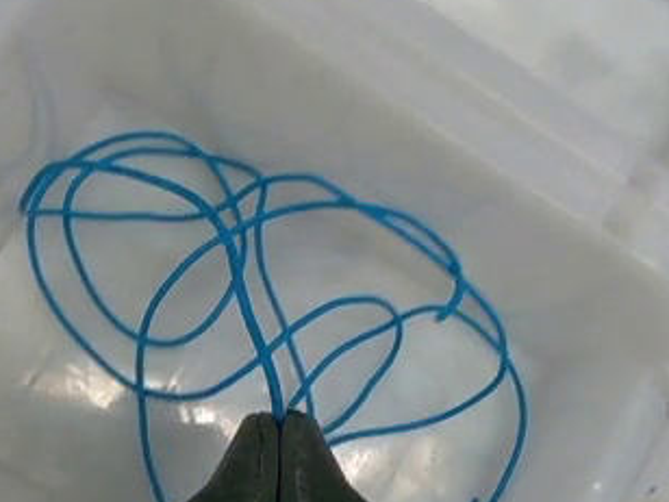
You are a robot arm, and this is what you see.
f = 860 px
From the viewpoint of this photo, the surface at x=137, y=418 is 8.4 in away.
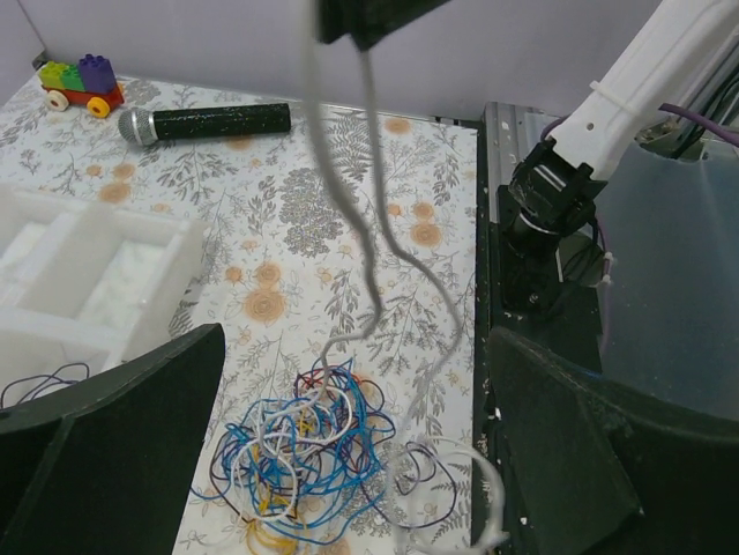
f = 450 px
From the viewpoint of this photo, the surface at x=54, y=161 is 23.8 in away.
